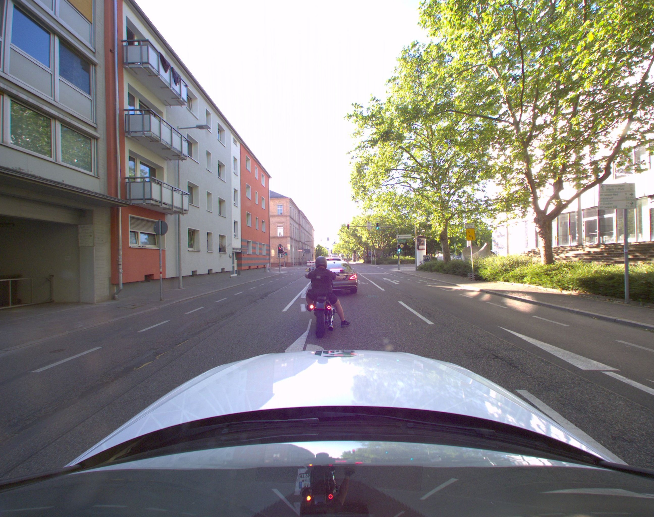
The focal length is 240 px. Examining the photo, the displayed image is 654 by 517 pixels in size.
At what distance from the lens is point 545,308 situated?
740 cm

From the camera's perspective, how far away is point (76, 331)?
5916 mm

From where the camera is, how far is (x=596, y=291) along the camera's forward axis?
329 inches

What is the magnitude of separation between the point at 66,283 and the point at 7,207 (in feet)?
10.6

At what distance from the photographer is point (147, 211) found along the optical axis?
36.8 feet

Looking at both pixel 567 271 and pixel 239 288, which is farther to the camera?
pixel 239 288

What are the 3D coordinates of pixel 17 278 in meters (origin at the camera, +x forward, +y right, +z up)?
(8.78, -11.27, -0.77)

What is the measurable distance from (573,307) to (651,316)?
4.63 ft

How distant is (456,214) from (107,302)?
2525 cm

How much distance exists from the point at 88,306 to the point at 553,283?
57.1 ft

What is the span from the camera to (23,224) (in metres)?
9.10

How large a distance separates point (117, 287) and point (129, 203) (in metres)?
3.36

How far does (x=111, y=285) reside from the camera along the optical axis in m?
9.48

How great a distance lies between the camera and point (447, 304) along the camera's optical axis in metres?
7.96

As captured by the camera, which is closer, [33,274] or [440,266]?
[33,274]

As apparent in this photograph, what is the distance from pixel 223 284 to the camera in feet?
51.0

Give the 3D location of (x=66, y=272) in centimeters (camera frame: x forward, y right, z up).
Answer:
(907, -981, -55)

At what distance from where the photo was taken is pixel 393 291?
36.7ft

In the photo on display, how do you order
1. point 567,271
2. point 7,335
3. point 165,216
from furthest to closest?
1. point 165,216
2. point 567,271
3. point 7,335

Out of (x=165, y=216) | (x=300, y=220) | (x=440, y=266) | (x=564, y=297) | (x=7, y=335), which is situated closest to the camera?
(x=7, y=335)

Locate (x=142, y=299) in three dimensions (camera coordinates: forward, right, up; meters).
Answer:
(9.88, -7.62, -1.68)

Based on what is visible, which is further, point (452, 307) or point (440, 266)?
point (440, 266)

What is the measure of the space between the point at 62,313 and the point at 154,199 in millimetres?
4949
